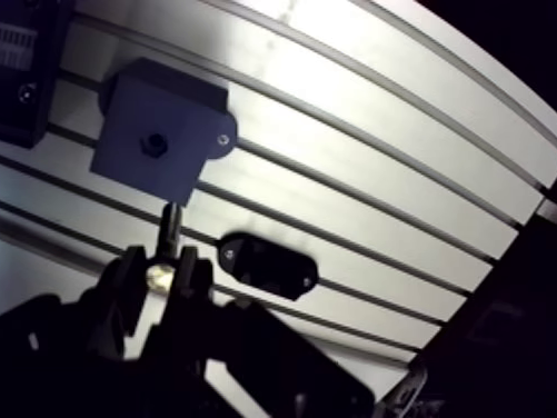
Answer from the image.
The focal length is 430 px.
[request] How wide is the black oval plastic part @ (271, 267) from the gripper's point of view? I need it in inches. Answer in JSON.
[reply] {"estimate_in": 1.8}
